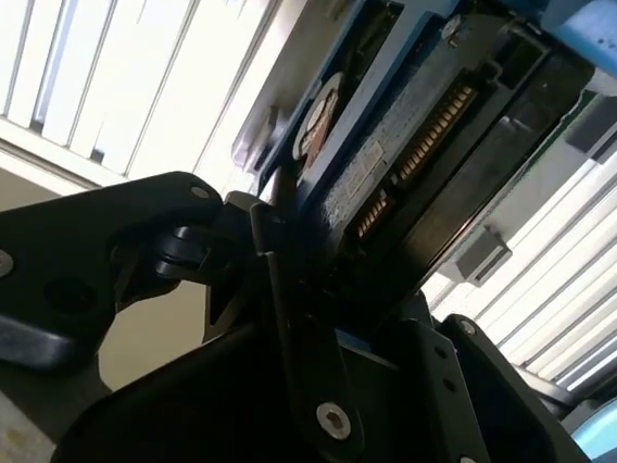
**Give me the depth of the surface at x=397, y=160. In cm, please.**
Depth: 10.2 centimeters.

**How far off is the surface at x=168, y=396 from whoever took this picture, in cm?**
6.6 centimeters or so.

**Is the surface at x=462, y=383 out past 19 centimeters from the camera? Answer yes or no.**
no

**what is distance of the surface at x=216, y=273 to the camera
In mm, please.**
Approximately 108 millimeters.

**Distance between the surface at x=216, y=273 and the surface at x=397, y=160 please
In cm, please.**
They're about 5.2 centimeters apart.

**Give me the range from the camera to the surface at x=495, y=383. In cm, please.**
Its depth is about 10.4 centimeters.

